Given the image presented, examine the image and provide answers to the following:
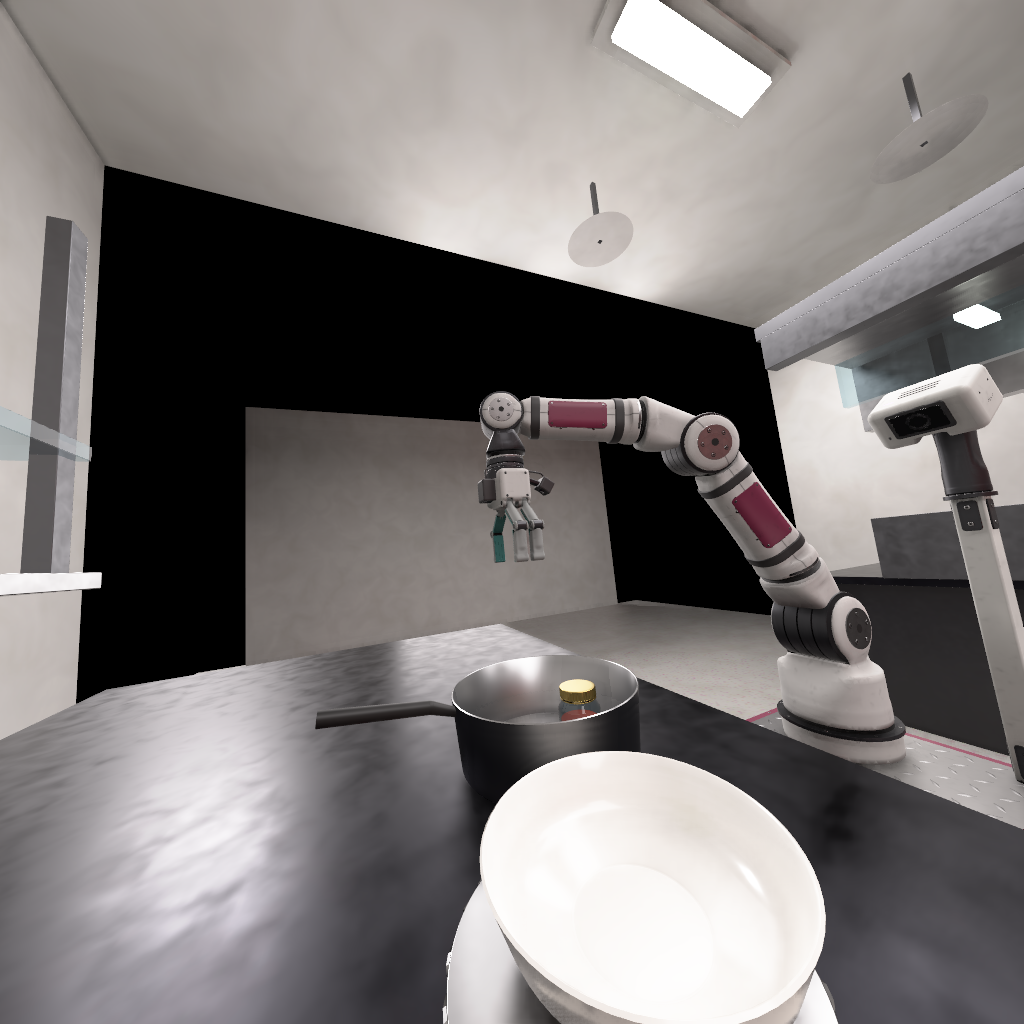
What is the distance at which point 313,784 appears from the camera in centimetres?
55.3

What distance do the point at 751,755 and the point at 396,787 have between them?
522 mm

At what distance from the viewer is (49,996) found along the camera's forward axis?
0.292 meters

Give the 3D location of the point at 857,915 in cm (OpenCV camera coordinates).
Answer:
(28.7, 33.5, 29.9)

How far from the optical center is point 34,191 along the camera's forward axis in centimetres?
177.0

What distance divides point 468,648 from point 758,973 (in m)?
1.140

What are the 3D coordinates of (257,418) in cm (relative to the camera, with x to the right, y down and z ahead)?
(-410.8, -150.9, 581.8)

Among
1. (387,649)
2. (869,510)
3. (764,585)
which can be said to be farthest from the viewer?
(869,510)

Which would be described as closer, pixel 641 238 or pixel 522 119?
pixel 522 119

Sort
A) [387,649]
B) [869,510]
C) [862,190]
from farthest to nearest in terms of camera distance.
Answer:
[869,510]
[862,190]
[387,649]

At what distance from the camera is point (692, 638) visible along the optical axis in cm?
466.6

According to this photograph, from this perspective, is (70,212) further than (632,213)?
No

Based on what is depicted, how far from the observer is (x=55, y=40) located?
5.768 feet

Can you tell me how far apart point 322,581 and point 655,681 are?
5.079m

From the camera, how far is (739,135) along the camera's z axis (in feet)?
8.018

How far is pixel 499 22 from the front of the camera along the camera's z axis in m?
1.829

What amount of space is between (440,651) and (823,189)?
4.431m

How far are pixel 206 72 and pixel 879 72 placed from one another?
3.855m

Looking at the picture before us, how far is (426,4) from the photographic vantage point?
174.9 centimetres

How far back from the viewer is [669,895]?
11.83 inches

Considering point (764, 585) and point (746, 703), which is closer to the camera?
point (764, 585)

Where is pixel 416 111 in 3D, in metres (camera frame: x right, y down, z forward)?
(-0.572, -2.399, 2.159)

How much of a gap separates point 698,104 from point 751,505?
9.993ft
